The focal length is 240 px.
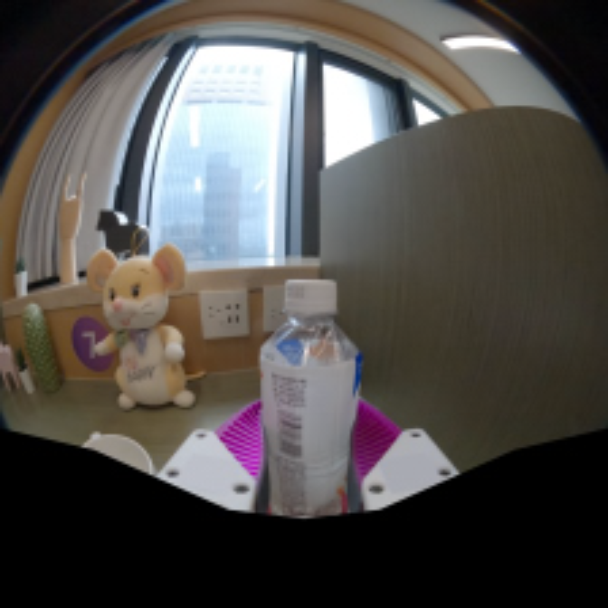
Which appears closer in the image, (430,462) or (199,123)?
(430,462)

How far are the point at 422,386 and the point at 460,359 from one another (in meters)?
0.07

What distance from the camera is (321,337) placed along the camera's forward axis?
107 mm

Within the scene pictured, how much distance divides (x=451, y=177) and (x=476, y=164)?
3.5 cm

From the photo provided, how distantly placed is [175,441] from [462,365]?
35.9 cm

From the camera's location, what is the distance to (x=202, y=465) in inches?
2.74

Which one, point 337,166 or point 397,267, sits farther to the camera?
point 337,166

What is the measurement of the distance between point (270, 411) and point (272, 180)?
44.66 inches

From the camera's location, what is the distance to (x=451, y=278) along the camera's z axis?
20.1 cm

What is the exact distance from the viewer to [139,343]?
287 millimetres

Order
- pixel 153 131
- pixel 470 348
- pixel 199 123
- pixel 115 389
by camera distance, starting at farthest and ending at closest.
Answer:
pixel 199 123 > pixel 153 131 > pixel 115 389 > pixel 470 348

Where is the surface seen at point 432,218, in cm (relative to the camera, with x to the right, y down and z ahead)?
(13.4, -8.9, 21.1)

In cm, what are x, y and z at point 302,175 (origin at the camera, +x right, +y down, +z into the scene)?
(-0.9, -55.6, 92.6)

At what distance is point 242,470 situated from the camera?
7.2 cm

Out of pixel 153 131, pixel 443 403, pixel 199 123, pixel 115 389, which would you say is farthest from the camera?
pixel 199 123

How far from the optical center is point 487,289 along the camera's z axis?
16.3cm

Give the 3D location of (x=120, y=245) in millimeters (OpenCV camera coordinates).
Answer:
(-375, -117, 363)

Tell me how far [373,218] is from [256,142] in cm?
97.4

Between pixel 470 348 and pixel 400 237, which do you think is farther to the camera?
pixel 400 237

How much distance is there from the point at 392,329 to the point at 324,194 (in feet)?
0.94

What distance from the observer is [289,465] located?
0.10 m

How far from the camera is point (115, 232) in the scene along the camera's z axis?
0.35m

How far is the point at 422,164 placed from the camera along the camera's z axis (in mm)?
206
